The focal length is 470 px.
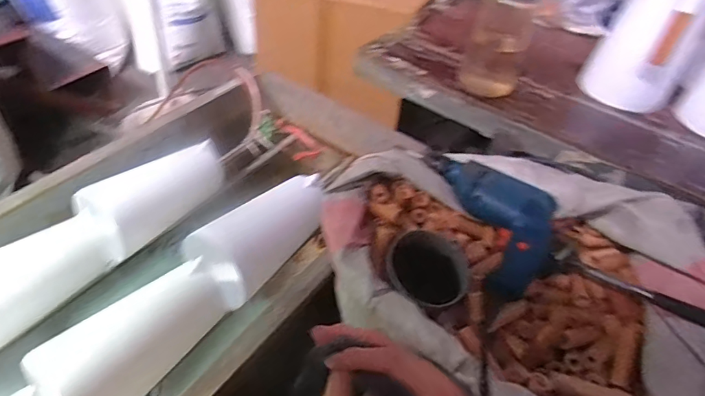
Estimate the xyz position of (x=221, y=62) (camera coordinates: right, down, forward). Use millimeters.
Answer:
(-589, -606, 1989)

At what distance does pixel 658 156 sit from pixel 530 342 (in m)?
0.36

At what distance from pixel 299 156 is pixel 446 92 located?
34.2 centimetres

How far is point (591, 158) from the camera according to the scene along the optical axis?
0.74 meters

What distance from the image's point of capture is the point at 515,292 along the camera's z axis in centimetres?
65.5

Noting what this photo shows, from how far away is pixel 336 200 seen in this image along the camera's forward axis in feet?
2.22

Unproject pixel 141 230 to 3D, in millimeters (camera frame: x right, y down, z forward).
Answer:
(-326, 50, 693)

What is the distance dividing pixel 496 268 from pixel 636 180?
25.2 centimetres

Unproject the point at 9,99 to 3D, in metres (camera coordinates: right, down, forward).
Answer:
(-1.067, -0.304, 1.316)

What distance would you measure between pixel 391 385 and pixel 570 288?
1.582 feet

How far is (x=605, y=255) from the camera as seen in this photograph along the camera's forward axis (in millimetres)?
723

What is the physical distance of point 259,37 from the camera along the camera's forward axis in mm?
1236

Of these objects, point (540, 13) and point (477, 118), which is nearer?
point (477, 118)

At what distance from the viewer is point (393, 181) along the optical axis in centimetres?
72.5

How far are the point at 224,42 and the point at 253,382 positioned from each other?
5.201 ft

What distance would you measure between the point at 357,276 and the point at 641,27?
0.58m

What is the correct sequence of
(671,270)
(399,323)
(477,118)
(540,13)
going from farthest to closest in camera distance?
(540,13)
(477,118)
(671,270)
(399,323)

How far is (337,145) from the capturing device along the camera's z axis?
1.01 m

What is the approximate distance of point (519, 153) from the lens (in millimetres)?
801

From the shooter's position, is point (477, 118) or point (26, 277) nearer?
point (26, 277)

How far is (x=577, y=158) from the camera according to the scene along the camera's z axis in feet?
2.48

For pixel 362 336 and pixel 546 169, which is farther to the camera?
pixel 546 169

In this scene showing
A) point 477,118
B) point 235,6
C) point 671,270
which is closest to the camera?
point 671,270
